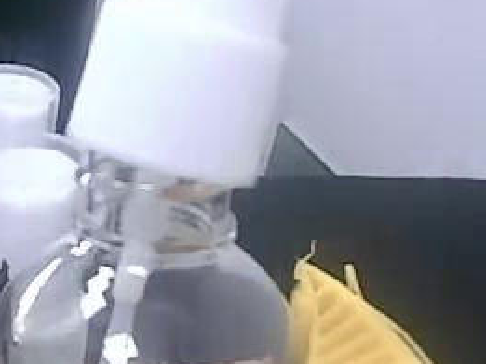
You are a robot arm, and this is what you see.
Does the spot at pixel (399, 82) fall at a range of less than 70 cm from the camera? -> no
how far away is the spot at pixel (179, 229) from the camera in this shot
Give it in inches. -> Its depth is about 4.1 in.
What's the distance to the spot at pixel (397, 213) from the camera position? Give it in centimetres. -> Maybe 51.2 cm.
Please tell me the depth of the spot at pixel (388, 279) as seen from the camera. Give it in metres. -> The depth is 0.438 m.
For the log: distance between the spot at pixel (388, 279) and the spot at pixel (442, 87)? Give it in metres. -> Just about 0.741 m.
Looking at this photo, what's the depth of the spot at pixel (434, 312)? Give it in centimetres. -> The depth is 42.0 cm.
